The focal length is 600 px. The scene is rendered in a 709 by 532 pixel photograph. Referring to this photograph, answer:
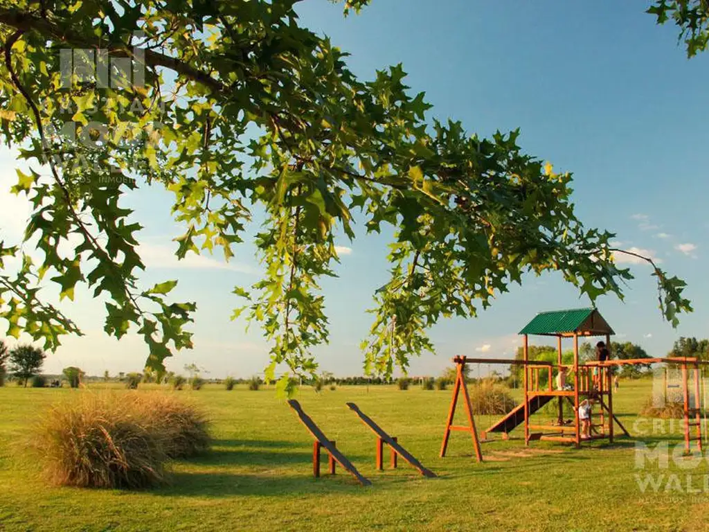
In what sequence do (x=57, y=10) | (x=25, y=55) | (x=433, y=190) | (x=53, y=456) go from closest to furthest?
(x=433, y=190)
(x=57, y=10)
(x=25, y=55)
(x=53, y=456)

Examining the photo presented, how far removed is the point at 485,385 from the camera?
78.4 ft

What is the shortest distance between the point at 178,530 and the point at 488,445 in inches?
423

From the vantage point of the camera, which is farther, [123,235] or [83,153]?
[83,153]

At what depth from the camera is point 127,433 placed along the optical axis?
32.2ft

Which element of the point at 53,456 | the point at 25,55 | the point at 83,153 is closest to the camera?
the point at 25,55

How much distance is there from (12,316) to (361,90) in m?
3.57

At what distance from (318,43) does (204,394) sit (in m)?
33.4

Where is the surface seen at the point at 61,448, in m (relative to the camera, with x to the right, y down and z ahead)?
(-4.69, 2.92, 9.67)

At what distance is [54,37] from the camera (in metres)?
3.69

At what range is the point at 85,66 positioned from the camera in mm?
4551

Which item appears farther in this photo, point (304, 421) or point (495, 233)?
point (304, 421)

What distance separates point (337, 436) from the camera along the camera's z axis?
17.2 meters

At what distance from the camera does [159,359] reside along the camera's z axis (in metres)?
3.14

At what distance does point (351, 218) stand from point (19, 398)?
27.4 m

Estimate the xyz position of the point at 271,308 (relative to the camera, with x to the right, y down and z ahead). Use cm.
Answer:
(-77, 39, 559)

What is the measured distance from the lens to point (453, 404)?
45.6ft

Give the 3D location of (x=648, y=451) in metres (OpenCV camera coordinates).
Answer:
(7.42, 4.69, 15.25)

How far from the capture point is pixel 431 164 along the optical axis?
132 inches

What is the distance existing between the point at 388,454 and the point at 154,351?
11.9m

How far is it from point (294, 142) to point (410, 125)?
761mm

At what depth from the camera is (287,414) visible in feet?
74.5

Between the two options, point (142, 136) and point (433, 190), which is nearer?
point (433, 190)
